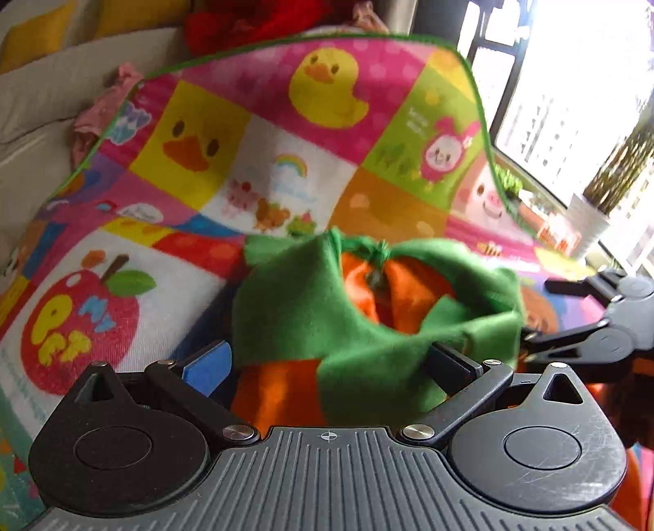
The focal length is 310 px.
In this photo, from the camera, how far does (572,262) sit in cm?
45.3

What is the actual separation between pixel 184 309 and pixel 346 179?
0.338 metres

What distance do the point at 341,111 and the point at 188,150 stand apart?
27.5 centimetres

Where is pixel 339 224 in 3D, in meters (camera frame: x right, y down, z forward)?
(0.020, -0.073, 0.492)

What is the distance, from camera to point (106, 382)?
7.1cm

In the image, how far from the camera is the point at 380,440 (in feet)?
0.193

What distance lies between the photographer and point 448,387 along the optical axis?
0.363 feet

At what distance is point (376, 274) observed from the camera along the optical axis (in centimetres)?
25.0

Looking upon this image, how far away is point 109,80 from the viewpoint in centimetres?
66.0

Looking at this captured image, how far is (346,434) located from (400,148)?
45.8 cm

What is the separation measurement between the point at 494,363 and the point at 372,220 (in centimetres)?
42.3

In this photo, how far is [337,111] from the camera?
1.311ft

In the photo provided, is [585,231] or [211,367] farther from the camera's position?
[585,231]

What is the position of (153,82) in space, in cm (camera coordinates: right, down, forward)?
(-33.3, -36.0, 43.7)

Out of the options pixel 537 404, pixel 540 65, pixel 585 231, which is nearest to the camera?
pixel 537 404

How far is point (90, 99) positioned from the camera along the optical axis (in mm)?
662

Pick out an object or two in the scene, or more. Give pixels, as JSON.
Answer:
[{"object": "green-collared orange garment", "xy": [367, 323]}]

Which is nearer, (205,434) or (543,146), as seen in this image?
(205,434)
